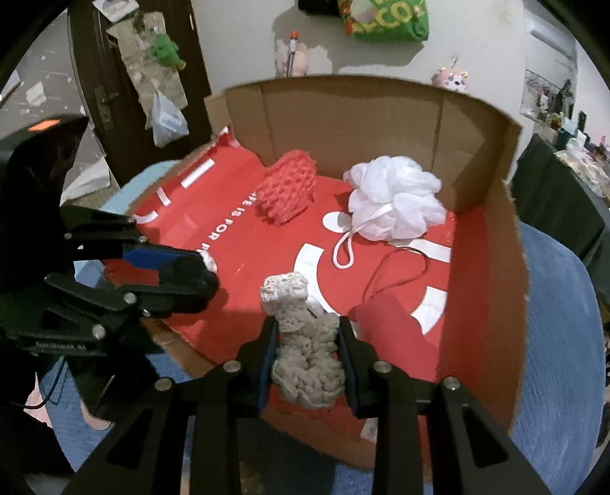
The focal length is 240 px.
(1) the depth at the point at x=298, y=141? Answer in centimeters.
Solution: The camera is 27.0 cm from the point at x=298, y=141.
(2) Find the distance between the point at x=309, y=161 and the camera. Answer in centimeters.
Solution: Around 22.2 cm.
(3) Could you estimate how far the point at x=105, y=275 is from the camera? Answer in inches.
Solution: Maybe 7.0 in.
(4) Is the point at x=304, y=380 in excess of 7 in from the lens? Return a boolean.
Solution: false
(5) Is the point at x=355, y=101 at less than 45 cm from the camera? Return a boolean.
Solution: true
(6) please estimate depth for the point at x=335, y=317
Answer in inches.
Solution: The point at x=335, y=317 sits about 4.3 in away.
